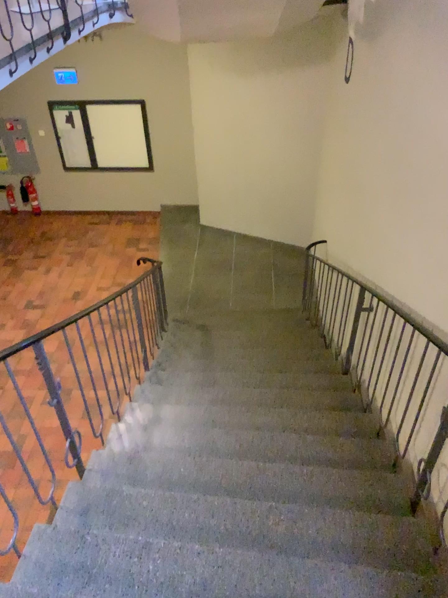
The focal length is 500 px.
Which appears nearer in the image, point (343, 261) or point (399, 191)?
point (399, 191)

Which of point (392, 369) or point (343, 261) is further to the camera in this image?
point (343, 261)

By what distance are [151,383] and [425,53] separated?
2.78 metres

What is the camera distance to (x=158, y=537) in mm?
2013

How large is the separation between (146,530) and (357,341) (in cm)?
228

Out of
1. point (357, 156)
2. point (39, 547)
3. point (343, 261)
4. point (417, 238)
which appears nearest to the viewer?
point (39, 547)

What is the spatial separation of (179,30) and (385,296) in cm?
285

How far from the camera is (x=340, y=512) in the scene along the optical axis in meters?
2.29

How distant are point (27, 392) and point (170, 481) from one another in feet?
2.63

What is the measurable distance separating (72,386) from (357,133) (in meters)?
3.10

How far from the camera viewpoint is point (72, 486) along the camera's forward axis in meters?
2.31

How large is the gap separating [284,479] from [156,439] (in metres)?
0.80

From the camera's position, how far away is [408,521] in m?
2.24

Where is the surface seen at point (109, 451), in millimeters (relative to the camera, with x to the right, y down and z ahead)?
(-624, 830, 2736)

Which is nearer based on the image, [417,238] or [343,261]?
[417,238]

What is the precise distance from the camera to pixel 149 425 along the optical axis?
3.08 metres

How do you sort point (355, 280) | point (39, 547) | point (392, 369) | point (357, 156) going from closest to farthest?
point (39, 547)
point (392, 369)
point (355, 280)
point (357, 156)

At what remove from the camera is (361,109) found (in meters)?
4.01

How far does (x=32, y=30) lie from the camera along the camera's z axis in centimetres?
343

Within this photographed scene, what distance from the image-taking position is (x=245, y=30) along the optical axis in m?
4.25

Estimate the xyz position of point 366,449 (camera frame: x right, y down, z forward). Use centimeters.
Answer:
(80, 84, 283)

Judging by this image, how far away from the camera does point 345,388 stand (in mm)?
3781

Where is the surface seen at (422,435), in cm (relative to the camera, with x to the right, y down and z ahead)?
(95, 65, 240)
